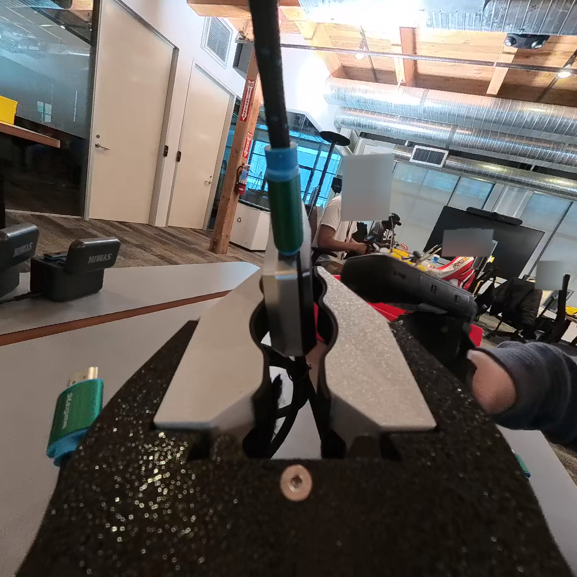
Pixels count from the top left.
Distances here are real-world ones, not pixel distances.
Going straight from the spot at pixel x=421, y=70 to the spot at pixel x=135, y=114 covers 4.27 metres.
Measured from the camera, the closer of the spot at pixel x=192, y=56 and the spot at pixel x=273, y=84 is the spot at pixel x=273, y=84.
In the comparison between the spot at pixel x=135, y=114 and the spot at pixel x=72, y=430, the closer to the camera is the spot at pixel x=72, y=430.
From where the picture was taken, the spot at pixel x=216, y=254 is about 3.88 metres away.
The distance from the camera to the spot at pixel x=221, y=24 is 4.03 metres.
